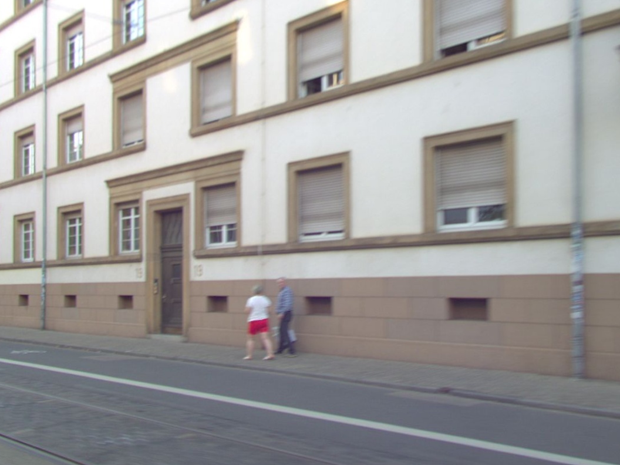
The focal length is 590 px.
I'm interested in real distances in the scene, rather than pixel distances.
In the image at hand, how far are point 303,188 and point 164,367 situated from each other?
4963mm

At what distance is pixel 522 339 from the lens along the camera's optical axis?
393 inches

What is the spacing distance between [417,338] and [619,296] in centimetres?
360

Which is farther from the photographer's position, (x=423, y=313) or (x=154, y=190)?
(x=154, y=190)

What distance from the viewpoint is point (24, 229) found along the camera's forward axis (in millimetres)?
23031

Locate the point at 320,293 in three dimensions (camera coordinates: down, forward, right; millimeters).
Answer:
(1307, 12809, 233)

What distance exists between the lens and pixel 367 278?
12.1 meters

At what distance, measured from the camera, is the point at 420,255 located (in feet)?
37.1

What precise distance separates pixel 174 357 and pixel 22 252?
1299cm

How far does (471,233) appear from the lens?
34.7 ft

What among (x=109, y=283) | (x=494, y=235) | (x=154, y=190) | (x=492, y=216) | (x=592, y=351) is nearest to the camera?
(x=592, y=351)

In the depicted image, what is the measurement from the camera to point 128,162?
17893 mm

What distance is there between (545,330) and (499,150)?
322 centimetres

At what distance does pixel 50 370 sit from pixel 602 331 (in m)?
9.73

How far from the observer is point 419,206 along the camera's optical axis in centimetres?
1140

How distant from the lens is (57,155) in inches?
817

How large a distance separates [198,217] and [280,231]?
3.04m

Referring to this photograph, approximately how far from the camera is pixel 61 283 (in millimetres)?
20105

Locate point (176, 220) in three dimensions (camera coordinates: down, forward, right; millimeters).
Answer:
(-337, 17206, -3923)

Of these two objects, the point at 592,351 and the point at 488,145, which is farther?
the point at 488,145

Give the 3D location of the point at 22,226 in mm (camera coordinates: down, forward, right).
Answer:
(-214, 22723, -11242)

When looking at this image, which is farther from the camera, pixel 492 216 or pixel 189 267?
pixel 189 267

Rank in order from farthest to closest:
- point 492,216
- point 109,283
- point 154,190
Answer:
1. point 109,283
2. point 154,190
3. point 492,216
